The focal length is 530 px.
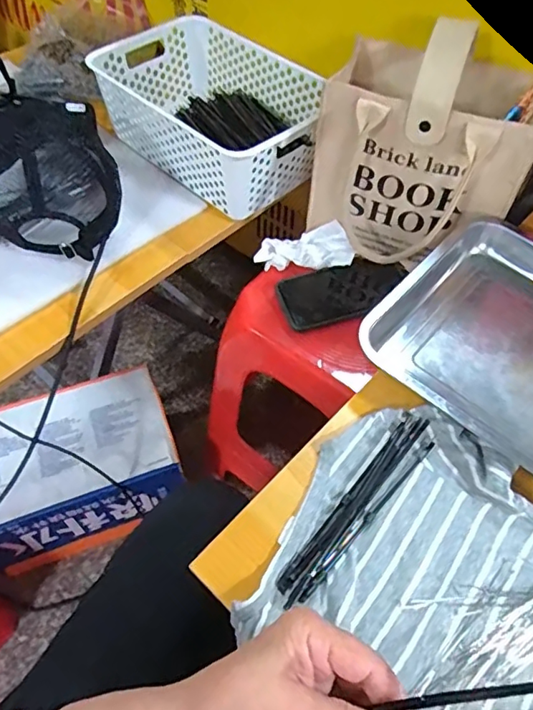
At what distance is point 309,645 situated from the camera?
0.286 metres

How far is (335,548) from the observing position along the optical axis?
0.413 metres

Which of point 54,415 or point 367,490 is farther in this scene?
point 54,415

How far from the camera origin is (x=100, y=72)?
2.335ft

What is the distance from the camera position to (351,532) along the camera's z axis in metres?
0.421

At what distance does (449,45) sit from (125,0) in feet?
2.149

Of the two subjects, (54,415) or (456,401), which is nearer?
(456,401)

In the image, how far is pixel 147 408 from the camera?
87.7 cm

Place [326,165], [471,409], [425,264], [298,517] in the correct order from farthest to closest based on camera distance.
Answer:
1. [326,165]
2. [425,264]
3. [471,409]
4. [298,517]

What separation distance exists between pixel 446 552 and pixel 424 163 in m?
0.394

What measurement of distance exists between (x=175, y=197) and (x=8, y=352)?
298 mm

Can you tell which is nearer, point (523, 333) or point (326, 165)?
point (523, 333)

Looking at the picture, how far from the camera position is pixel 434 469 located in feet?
1.490

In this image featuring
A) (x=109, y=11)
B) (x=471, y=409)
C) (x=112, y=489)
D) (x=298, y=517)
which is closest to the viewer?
(x=298, y=517)

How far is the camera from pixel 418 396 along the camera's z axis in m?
0.496

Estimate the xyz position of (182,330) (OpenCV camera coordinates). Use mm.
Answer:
(-194, -57, 1228)

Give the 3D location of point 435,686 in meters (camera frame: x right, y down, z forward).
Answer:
(0.115, 0.225, 0.362)

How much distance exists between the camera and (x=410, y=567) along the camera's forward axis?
1.346 ft

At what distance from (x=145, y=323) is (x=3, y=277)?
0.563 m

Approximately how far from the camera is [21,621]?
0.860 meters

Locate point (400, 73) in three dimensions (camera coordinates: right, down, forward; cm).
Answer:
(15.5, -32.7, 61.8)

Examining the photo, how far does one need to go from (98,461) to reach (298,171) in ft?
1.710

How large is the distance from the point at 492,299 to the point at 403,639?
0.355 m
